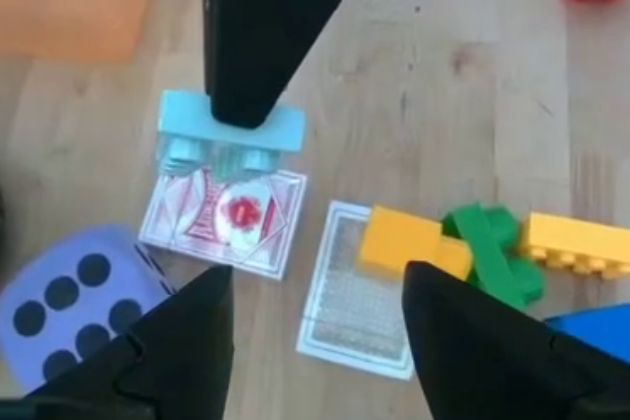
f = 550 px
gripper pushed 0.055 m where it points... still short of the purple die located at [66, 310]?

yep

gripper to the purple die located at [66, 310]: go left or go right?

left

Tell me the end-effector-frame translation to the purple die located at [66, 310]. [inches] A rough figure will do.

left 4 in / down 4 in / forward 5 in

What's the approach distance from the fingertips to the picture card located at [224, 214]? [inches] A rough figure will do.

around 8 in

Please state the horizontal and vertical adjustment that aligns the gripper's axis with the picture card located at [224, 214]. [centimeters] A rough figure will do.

left 4 cm / down 7 cm

